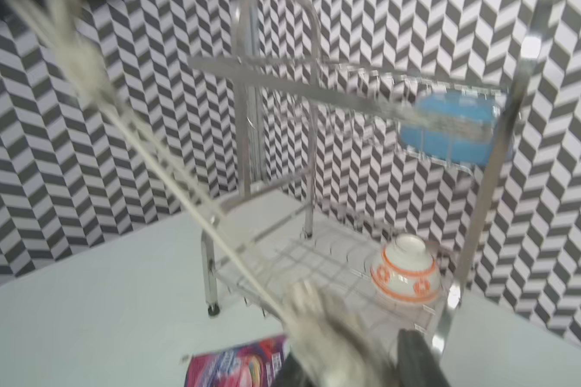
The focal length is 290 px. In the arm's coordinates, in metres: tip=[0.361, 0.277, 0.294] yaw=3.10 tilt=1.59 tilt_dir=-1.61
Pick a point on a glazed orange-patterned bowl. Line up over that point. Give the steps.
Glazed orange-patterned bowl: at (405, 275)
Where the gripper would land: (348, 345)
Offset right in the picture ≈ 0.113 m
Offset up in the picture ≈ 0.260 m
Picture right, in the arm's axes = (cos(yaw), sin(yaw)) = (cos(3.10), sin(3.10)) = (-0.999, 0.042)
Picture up, in the arm's axes = (-sin(yaw), cos(yaw)) = (-0.042, -0.999)
Move = offset right × picture right + offset up × picture up = 0.113 × (-0.999, 0.042) + 0.260 × (-0.042, -0.999) = (-0.124, -0.255) m
New position = tip + move = (0.361, 0.277) + (-0.124, -0.255) = (0.237, 0.022) m
Length of the move = √((-0.124)² + (-0.255)²) = 0.284 m
Lined up before the move (within 0.02 m)? 0.284 ≥ 0.02, so no
